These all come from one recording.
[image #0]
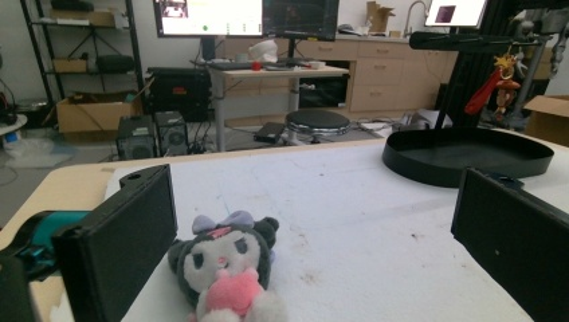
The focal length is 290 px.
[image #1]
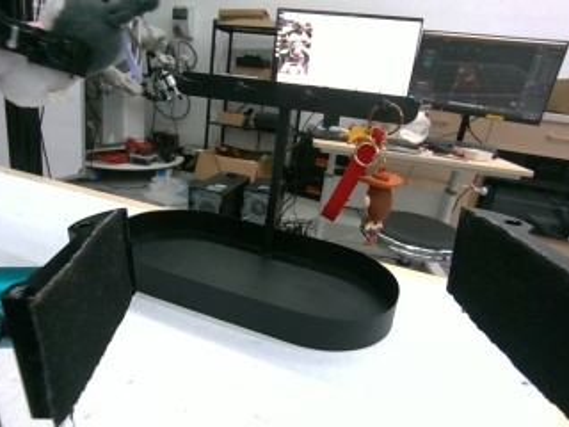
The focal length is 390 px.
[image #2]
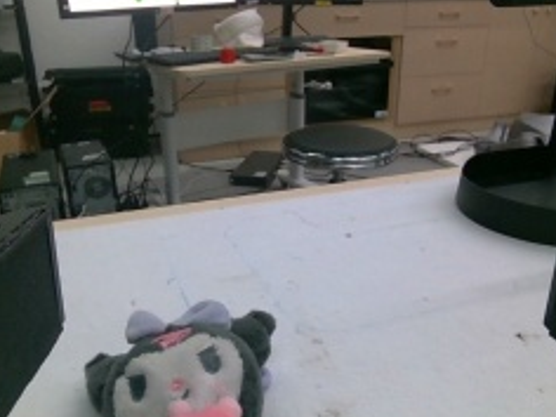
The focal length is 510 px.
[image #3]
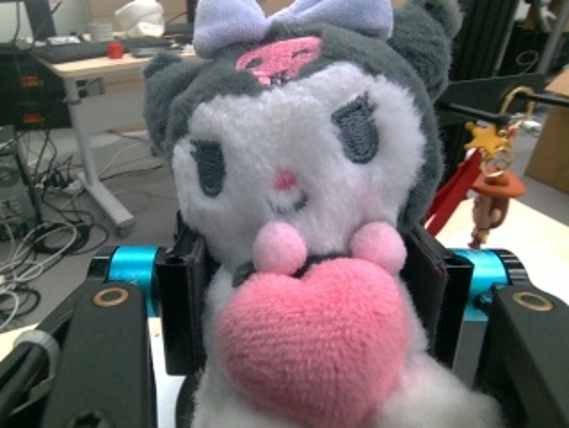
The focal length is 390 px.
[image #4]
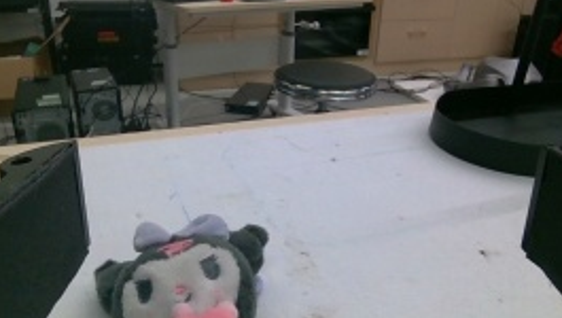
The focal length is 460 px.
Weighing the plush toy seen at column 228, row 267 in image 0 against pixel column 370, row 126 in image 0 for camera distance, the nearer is the plush toy seen at column 228, row 267 in image 0.
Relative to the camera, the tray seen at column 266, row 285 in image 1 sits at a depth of 0.39 metres.
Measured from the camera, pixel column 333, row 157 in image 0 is 0.47 metres away.
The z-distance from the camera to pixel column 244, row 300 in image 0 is 0.15 metres.
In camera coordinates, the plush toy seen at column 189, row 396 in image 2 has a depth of 0.18 metres.
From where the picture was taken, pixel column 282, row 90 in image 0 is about 2.08 metres away.
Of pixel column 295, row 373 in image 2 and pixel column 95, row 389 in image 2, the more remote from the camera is pixel column 295, row 373 in image 2.
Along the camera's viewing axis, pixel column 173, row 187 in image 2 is 1.92 metres out.
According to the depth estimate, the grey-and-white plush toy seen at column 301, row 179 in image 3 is 0.08 metres from the camera.
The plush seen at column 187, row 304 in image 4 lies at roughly 0.18 metres from the camera.
